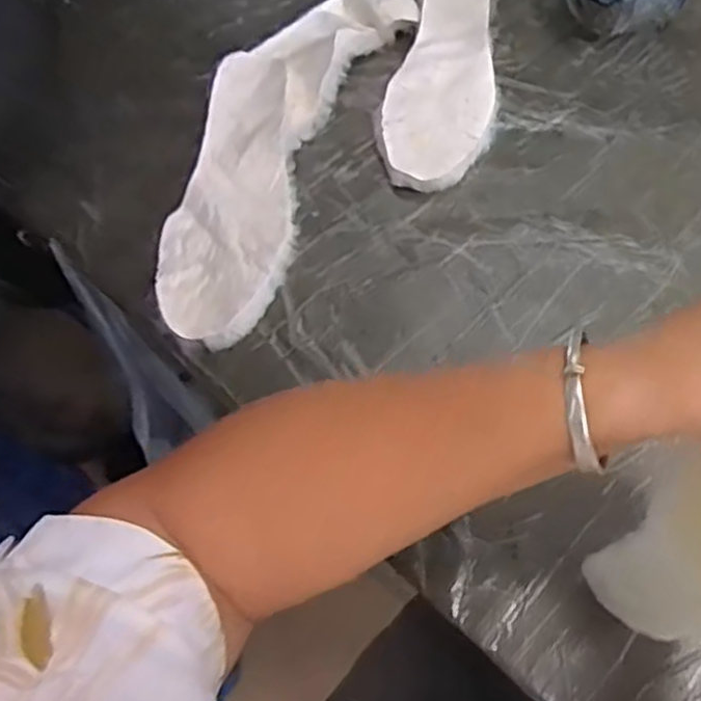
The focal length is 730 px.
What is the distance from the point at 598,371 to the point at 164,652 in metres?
0.180

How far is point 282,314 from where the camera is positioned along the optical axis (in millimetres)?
600

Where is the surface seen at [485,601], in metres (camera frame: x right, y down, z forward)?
(0.092, 0.164, 0.468)

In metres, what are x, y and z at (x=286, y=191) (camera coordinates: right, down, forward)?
(-0.043, -0.131, 0.638)

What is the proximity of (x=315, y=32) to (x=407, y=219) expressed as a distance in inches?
8.91

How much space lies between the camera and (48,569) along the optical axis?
11.26 inches

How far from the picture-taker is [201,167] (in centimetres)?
64.9

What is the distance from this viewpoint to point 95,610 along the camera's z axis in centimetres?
27.2

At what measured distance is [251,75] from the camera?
67.0 centimetres

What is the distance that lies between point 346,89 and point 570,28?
22.8cm

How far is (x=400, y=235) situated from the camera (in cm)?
61.6

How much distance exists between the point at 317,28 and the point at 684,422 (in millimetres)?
594

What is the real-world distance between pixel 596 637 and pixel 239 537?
267mm

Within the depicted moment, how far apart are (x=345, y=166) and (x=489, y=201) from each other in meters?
0.131

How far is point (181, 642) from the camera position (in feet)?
0.919

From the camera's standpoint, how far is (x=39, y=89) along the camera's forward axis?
772 mm

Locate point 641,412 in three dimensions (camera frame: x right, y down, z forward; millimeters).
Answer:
(107, 23, 249)

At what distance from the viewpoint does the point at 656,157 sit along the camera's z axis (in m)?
0.600
